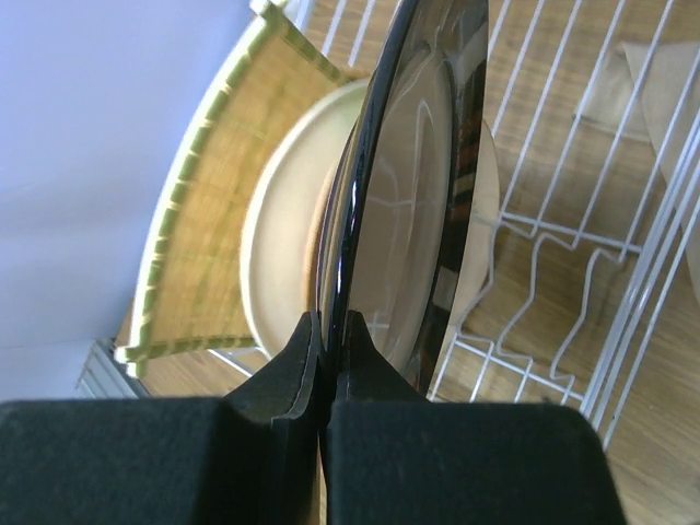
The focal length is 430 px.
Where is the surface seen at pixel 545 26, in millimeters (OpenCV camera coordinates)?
(163, -202, 361)

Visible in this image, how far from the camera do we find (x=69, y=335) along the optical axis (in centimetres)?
63.4

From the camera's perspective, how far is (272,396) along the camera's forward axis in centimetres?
7.8

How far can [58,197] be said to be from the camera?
1.763 ft

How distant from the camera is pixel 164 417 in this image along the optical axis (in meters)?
0.033

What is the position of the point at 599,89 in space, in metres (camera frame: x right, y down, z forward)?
(0.194, -0.138, 0.333)

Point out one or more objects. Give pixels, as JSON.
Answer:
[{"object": "dark-rimmed beige round plate", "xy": [405, 219]}]

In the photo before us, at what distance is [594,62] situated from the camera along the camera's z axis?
1.111 feet

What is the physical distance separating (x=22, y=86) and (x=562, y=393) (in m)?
0.613

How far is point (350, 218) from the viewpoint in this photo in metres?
0.098

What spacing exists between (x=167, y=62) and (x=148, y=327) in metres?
0.458

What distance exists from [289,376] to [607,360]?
0.304 m

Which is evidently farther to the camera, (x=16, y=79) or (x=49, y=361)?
(x=49, y=361)

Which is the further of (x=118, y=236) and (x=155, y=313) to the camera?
(x=118, y=236)

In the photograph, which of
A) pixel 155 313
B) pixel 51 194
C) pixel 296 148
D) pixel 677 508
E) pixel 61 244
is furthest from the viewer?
pixel 61 244

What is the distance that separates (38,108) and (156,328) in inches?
15.76

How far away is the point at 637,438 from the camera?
300mm

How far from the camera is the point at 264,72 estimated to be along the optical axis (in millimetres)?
240
